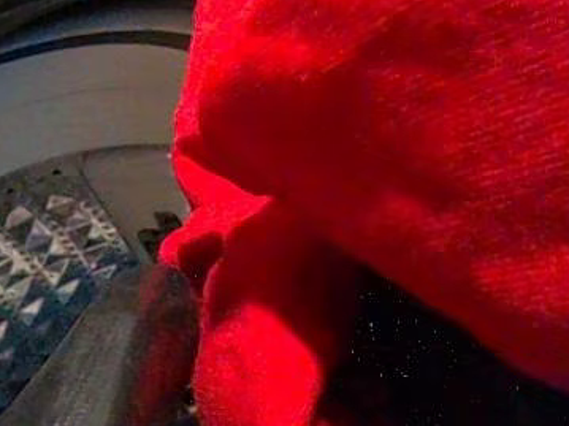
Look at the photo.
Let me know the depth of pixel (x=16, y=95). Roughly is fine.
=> 40 cm.
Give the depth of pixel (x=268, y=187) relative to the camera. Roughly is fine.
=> 7 cm.
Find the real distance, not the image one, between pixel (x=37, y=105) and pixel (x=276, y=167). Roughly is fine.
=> 38 cm.
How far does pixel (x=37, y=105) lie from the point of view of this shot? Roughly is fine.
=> 41 cm.
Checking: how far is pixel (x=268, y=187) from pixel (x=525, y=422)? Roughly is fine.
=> 3 cm.
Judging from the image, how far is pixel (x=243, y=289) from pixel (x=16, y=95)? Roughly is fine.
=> 37 cm.
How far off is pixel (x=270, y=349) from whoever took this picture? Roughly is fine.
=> 7 cm.
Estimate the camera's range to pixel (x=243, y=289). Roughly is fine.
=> 8 cm.
